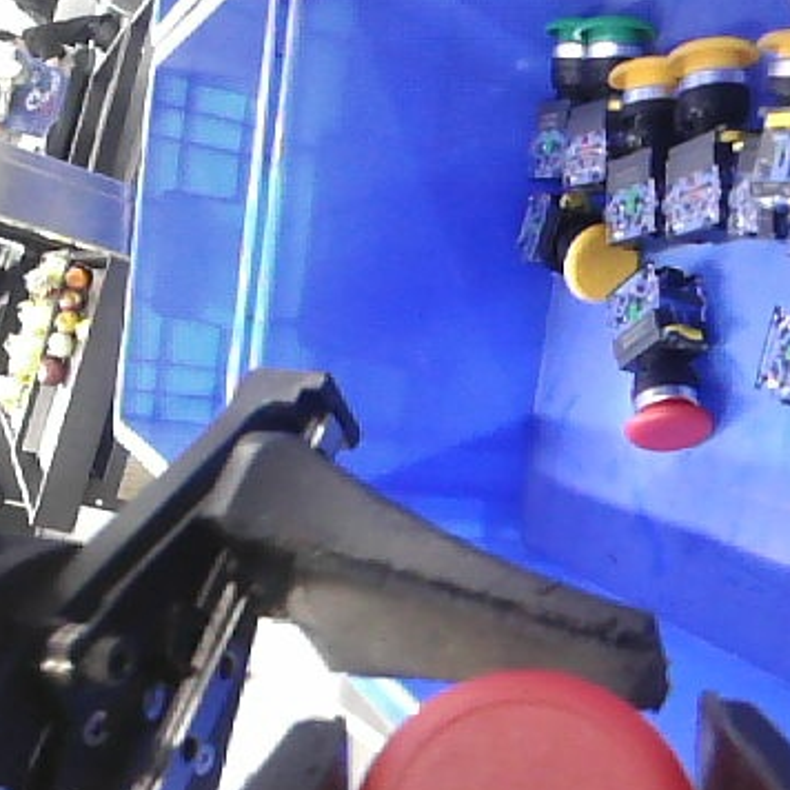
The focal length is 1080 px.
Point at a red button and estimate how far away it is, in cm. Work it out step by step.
Location: (675, 424)
Opposite edges: (627, 434), (712, 417)
Size in the image = √((712 - 627)² + (434 - 417)²) = 87 px
Actual size ≈ 3.7 cm
Distance = focal length · actual size / size in the image = 1080 · 3.7 / 87 = 45.9 cm
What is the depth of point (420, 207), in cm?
57.1
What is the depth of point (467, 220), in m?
0.58
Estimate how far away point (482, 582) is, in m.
0.17
